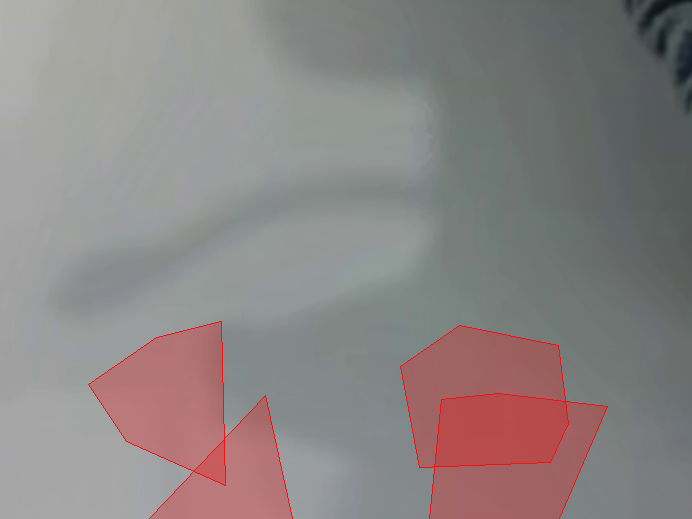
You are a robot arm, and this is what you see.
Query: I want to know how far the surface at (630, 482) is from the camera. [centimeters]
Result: Maybe 21.0 centimeters.
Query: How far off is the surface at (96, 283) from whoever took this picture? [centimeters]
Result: Close to 21.0 centimeters.
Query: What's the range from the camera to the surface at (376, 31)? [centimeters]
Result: Estimated at 20.5 centimeters.
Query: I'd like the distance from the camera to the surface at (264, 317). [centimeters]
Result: 20.9 centimeters.
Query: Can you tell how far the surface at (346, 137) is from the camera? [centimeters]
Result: Roughly 20.6 centimeters.
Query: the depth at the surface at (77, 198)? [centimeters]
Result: I'd say 20.8 centimeters.
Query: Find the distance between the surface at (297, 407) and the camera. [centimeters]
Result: I'd estimate 21.1 centimeters.
